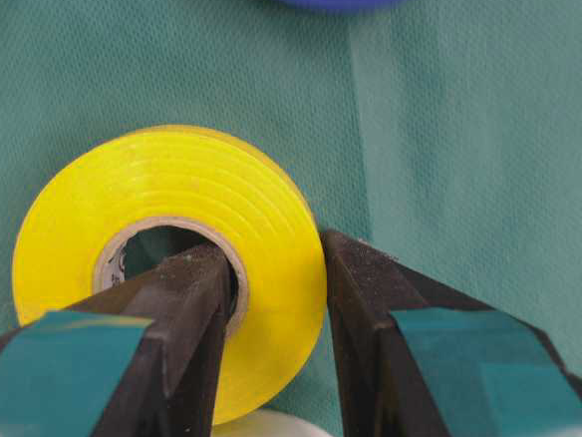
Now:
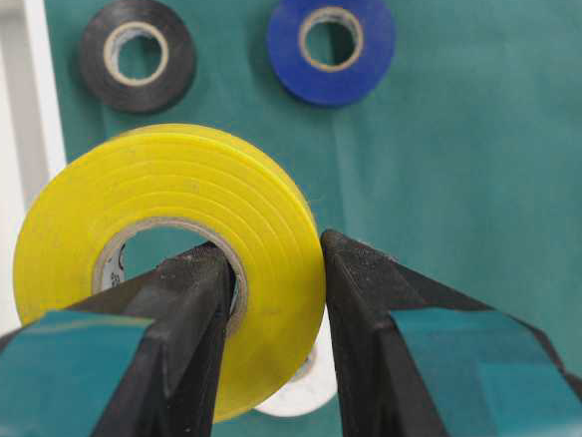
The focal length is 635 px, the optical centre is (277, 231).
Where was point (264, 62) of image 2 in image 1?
out of view
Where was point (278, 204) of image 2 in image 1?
moved
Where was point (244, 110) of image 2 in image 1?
[127, 10]
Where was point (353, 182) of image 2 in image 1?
[396, 182]
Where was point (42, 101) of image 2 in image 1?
out of view
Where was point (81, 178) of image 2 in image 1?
moved
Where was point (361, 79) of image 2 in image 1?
out of view
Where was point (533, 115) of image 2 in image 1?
out of view
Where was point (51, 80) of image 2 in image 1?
out of view
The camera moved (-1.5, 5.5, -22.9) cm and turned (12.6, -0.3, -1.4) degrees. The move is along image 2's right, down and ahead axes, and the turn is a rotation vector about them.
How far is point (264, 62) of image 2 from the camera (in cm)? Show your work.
Match in image 1: out of view, so can't triangulate
Depth by eye ≈ 39.5 cm
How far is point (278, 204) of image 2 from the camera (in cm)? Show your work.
Match in image 1: it moved, so can't triangulate
Depth by eye ≈ 14.6 cm
